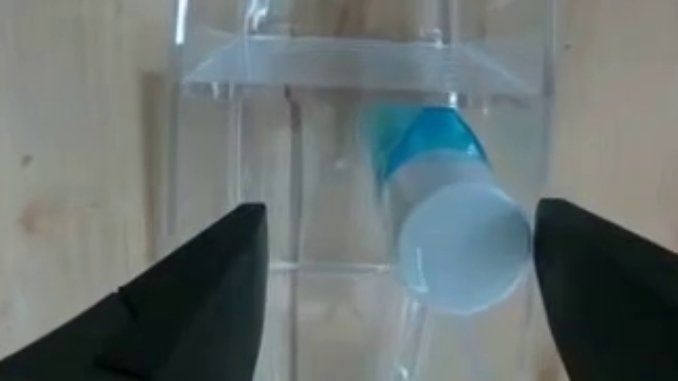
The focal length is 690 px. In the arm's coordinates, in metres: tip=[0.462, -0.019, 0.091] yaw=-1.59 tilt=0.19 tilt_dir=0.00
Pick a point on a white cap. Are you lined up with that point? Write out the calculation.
White cap: pixel (464, 249)
Going straight down, the gripper lands at: (416, 236)
Gap right in the image ≈ 0.007 m
Gap up in the image ≈ -0.002 m
Image right, in the arm's axes = (cos(yaw), sin(yaw)) = (cos(-1.59), sin(-1.59)) = (-0.019, -1.000)
Image up, in the arm's axes = (-sin(yaw), cos(yaw)) = (1.000, -0.019)
Move = gap right × image right + gap up × image up = 0.007 × (-0.019, -1.000) + (-0.002) × (1.000, -0.019) = (-0.002, -0.007) m
Goal = tip + move = (0.462, -0.019) + (-0.002, -0.007) = (0.460, -0.026) m
Distance to move = √((-0.002)² + (-0.007)²) = 0.007 m
Lined up (within 0.02 m)? 0.007 < 0.02, so yes
